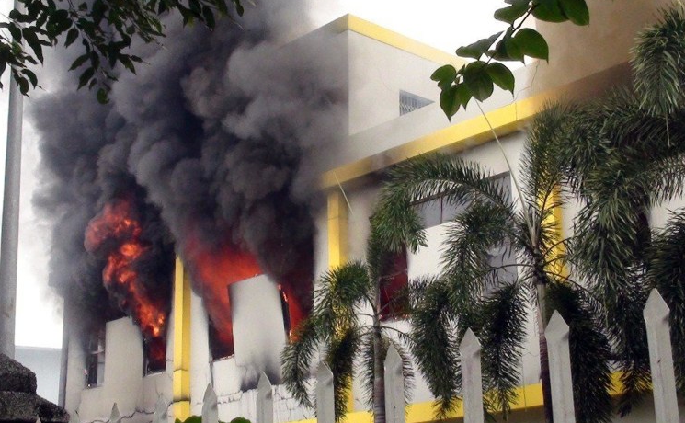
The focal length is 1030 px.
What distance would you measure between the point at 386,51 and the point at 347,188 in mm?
3250

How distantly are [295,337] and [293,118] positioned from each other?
6475 mm

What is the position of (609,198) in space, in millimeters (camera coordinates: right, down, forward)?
(2097, -105, 8060)

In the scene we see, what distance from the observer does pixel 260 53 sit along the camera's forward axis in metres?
18.8

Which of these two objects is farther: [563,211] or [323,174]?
[323,174]

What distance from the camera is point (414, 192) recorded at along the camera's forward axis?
10.2 meters

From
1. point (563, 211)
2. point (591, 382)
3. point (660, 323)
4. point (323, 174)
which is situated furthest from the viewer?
point (323, 174)

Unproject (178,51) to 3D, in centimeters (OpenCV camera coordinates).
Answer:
(-329, -323, 2063)

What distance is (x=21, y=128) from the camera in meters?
9.08

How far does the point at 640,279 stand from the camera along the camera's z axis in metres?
8.74

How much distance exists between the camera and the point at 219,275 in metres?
18.8

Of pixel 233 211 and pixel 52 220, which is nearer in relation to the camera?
pixel 233 211

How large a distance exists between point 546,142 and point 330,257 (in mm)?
6622

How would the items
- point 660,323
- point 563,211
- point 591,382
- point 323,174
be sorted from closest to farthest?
point 660,323 → point 591,382 → point 563,211 → point 323,174

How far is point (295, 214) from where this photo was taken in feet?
57.1

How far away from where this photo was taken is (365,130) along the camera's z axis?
16.6m

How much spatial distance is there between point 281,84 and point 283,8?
2061 mm

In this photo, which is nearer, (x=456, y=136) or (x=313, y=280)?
(x=456, y=136)

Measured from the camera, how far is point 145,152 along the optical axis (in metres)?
20.9

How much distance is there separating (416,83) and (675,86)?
11.0m

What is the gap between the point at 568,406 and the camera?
2.42 metres

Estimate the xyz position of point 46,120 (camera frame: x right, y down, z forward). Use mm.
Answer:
(-6884, -2106, 23851)

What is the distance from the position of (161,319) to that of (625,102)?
13422 mm
